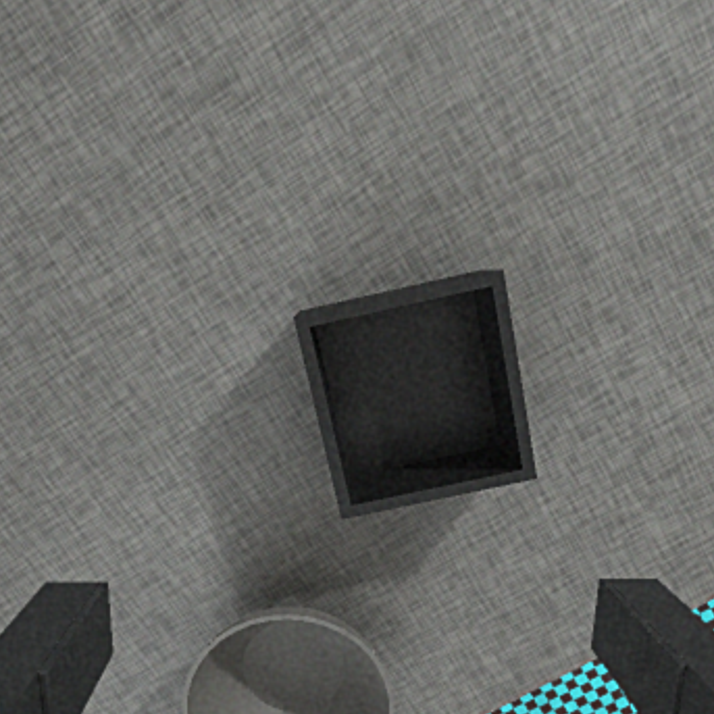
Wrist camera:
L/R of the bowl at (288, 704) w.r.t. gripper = left
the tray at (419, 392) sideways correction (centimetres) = right: 5.1
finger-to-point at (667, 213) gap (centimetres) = 30.4
